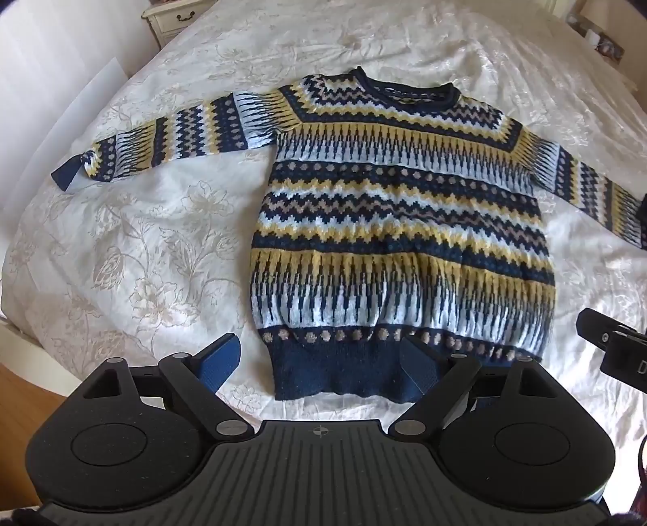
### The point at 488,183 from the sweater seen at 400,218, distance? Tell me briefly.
Estimated: 6.5 inches.

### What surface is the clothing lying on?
A bed with a pale floral cover

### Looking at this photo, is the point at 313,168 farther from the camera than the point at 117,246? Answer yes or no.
yes

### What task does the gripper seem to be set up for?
Handling or folding a garment

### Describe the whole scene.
A long-sleeved patterned sweater in navy, yellow and pale grey is spread out on a bed with a pale floral cover. A black gripper with blue pads on its fingers fills the bottom of the view. A cream piece of furniture with a drawer stands in the background at the upper left.

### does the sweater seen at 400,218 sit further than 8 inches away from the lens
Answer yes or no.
yes

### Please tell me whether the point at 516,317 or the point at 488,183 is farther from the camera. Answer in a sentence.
It would be the point at 488,183.

